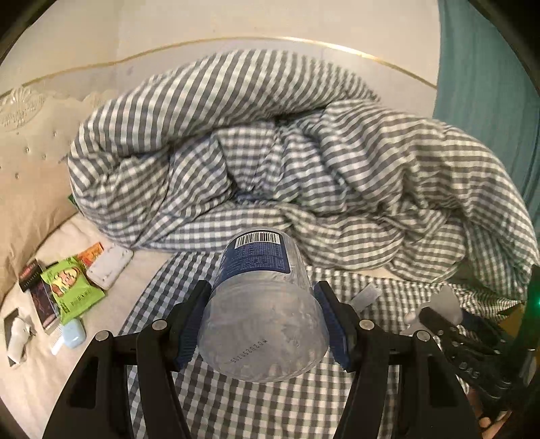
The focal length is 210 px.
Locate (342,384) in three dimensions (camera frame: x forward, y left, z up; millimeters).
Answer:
(218, -111, -213)

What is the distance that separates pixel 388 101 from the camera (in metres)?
0.824

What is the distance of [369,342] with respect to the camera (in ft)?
0.206

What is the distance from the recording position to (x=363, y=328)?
0.234ft

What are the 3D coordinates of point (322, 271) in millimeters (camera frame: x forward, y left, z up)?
(375, -112, -74)

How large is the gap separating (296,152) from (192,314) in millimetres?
318

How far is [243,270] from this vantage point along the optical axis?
0.335 ft

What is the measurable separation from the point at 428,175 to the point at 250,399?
0.423 meters

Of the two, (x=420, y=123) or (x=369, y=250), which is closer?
(x=420, y=123)

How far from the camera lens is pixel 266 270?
0.098 meters

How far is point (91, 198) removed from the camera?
219 millimetres

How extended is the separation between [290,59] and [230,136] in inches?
6.88

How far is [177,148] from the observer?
12.02 inches

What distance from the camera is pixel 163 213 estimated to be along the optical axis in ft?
1.147

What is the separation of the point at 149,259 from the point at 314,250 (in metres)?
0.318

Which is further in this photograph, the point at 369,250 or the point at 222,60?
the point at 369,250

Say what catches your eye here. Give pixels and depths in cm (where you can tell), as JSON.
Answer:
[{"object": "padded headboard", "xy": [30, 176]}, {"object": "cream mattress", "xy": [44, 388]}, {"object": "white case", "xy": [110, 267], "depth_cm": 32.4}, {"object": "heaped checked duvet", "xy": [297, 162], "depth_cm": 33.6}]

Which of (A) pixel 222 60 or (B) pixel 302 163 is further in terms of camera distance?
(B) pixel 302 163
